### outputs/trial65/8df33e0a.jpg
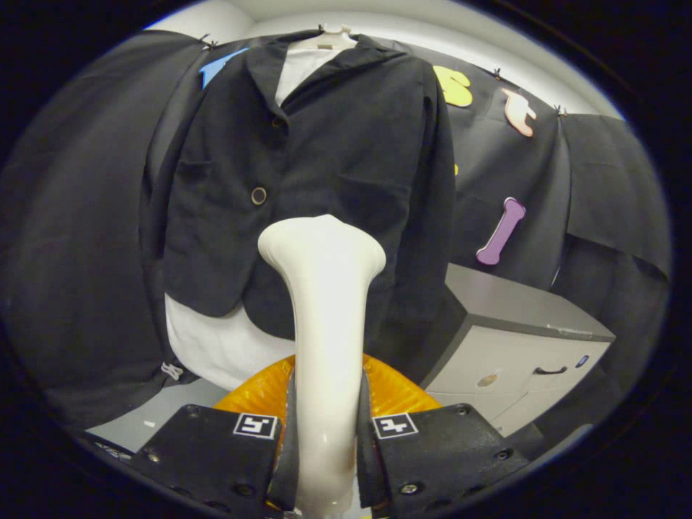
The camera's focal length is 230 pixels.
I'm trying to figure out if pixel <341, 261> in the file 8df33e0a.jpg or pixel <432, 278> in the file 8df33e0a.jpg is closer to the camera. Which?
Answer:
pixel <341, 261> in the file 8df33e0a.jpg
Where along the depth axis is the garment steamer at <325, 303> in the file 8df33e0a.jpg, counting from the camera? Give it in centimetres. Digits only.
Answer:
12.4
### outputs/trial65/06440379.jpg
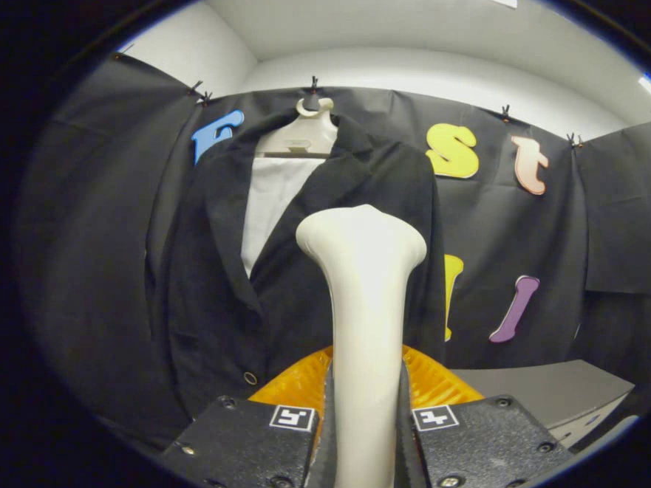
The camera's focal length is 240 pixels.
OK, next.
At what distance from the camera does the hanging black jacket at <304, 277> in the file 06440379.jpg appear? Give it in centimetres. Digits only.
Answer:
27.0
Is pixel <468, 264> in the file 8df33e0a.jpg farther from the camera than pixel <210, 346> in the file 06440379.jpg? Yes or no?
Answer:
yes
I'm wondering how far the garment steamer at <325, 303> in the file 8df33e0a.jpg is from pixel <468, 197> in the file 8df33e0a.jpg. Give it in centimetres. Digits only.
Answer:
75.4
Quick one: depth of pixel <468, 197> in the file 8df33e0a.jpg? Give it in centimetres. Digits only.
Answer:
68.4
